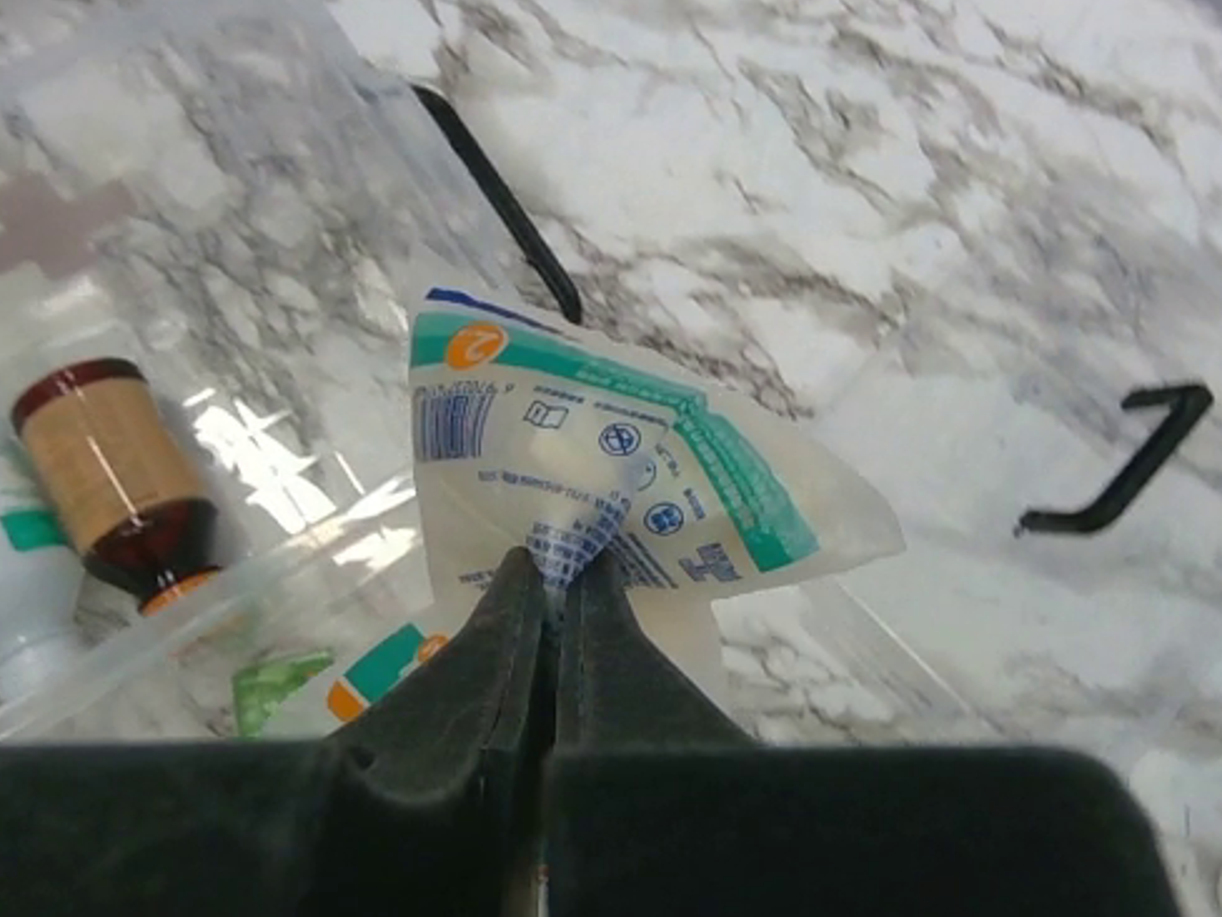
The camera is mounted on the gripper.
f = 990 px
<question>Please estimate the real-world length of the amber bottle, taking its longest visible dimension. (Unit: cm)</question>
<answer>about 8.5 cm</answer>
